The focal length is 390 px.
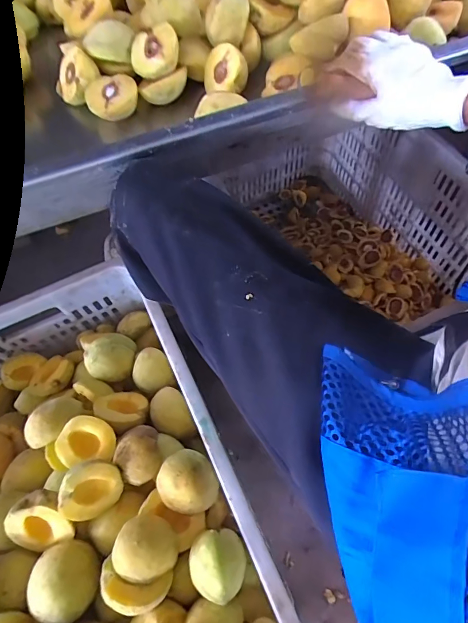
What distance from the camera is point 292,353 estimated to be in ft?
0.998

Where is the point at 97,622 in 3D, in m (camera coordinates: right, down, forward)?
(-0.137, 0.314, 0.393)

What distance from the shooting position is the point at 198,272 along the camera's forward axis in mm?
333

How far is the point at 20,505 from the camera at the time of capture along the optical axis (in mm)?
404

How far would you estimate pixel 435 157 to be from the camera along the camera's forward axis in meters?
0.578

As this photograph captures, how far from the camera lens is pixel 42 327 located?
1.884 feet

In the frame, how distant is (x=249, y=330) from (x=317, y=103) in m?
0.267

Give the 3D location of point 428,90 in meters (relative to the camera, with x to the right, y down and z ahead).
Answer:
(0.184, -0.210, 0.370)

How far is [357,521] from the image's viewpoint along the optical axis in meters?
0.253

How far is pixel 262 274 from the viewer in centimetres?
33.2

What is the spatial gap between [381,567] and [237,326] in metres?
0.182

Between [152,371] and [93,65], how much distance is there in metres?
0.389

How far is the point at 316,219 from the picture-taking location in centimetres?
84.3

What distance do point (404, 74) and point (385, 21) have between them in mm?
122

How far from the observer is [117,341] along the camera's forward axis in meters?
0.535

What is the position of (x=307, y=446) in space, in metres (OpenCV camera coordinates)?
(0.055, 0.102, 0.292)

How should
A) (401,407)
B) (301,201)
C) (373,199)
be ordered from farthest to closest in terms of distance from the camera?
1. (301,201)
2. (373,199)
3. (401,407)

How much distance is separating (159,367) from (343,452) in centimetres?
29.9

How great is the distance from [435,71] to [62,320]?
1.803 feet

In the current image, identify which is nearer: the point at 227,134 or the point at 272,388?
the point at 272,388

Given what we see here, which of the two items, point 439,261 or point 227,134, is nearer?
point 227,134

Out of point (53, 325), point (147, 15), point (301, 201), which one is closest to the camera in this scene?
point (147, 15)
